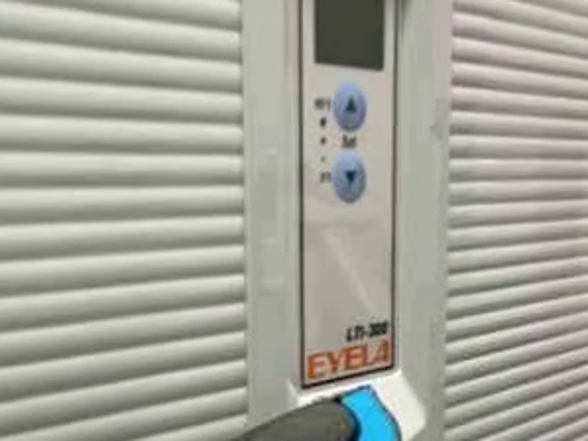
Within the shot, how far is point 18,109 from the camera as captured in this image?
0.582 feet

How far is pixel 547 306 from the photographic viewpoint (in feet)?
1.030

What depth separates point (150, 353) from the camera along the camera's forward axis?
19.9 cm

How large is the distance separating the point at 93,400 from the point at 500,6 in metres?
0.178

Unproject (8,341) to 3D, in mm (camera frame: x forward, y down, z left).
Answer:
(176, 25, 58)

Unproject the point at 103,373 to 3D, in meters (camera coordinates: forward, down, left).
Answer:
(0.191, 0.033, 0.042)

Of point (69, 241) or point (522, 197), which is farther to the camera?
point (522, 197)

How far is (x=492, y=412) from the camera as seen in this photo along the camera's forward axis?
294 millimetres

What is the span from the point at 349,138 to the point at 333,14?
0.032m

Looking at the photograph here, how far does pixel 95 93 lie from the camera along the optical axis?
189 millimetres

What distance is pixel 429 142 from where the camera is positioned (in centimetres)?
26.4

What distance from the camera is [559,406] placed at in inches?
12.74

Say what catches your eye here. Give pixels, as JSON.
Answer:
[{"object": "pale lip", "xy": [406, 408]}]

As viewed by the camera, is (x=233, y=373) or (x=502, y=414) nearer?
(x=233, y=373)

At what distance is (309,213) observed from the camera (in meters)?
0.234

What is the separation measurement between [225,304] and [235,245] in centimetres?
1.5

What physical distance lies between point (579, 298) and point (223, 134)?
0.572ft
